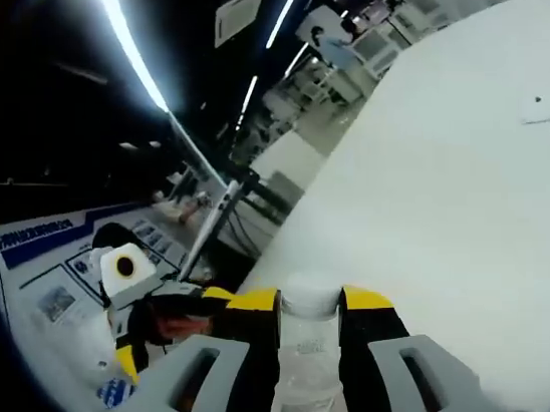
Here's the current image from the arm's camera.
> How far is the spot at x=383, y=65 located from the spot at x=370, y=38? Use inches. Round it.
Around 15 inches
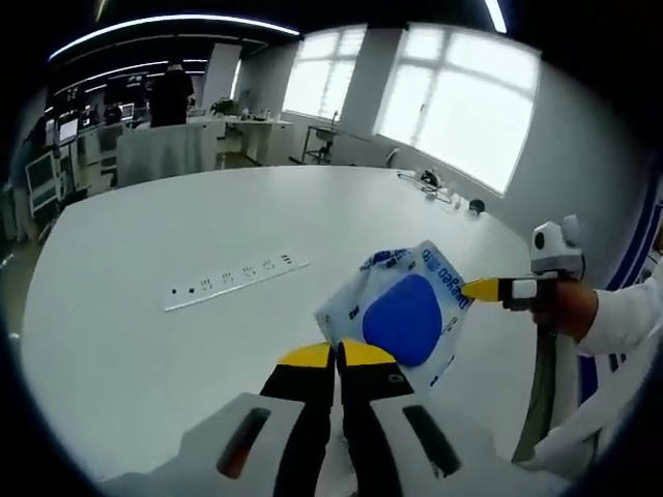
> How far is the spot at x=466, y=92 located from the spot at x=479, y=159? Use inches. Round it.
Around 30 inches
